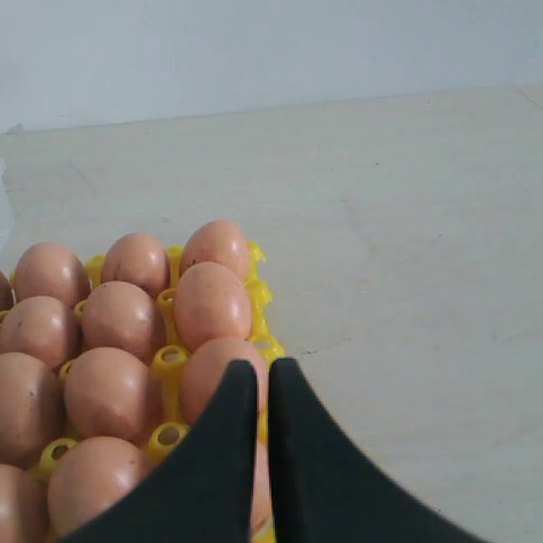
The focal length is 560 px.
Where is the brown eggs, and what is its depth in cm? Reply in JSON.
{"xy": [117, 390], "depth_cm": 25.5}
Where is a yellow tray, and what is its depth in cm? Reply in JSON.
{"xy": [169, 360], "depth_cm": 29.4}
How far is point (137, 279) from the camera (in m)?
0.33
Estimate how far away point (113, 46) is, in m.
0.61
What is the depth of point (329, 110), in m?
0.68
